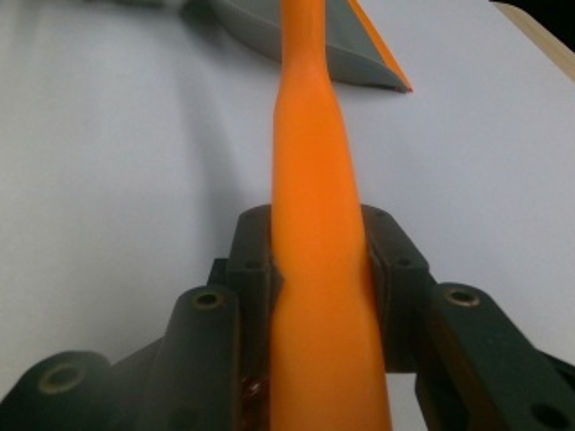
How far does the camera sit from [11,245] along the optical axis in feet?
0.473

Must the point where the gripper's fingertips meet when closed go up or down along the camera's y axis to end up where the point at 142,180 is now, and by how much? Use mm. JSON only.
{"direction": "up", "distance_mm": 22}

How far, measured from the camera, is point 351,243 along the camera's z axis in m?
0.085

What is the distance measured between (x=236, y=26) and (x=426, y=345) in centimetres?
24.4

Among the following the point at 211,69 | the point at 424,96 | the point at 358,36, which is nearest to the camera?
the point at 211,69

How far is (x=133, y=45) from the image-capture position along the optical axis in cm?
24.5

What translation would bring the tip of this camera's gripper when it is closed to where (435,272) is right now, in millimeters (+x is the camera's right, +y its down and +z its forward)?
(60, 19, 63)

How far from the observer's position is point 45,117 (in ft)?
0.624

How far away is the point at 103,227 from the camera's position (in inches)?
6.17

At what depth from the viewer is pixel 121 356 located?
5.00 inches

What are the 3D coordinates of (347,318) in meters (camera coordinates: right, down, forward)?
(0.011, 0.020, 0.075)

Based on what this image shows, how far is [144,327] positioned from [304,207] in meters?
0.082

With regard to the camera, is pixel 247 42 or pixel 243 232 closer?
pixel 243 232

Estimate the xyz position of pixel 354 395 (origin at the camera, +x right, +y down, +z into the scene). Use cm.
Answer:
(1.2, 3.1, 6.7)

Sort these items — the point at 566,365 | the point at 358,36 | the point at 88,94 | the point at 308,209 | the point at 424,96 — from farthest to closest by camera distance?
1. the point at 358,36
2. the point at 424,96
3. the point at 88,94
4. the point at 308,209
5. the point at 566,365

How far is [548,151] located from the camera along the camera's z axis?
0.851 feet

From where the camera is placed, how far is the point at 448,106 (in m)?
0.272

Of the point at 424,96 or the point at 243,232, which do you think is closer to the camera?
the point at 243,232

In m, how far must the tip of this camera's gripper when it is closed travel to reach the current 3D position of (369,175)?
0.107

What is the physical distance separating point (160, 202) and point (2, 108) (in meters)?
0.100

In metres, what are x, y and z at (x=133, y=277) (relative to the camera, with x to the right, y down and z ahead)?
(-0.058, 0.023, 0.145)

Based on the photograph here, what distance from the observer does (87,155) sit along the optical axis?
7.08 inches

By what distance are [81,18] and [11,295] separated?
0.669 feet

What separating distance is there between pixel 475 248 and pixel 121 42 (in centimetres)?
24.0

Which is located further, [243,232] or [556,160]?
[556,160]

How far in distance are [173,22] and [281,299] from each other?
0.259 m

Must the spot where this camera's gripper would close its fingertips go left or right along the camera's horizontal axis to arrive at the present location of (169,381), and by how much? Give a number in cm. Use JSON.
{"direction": "left", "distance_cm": 2.2}
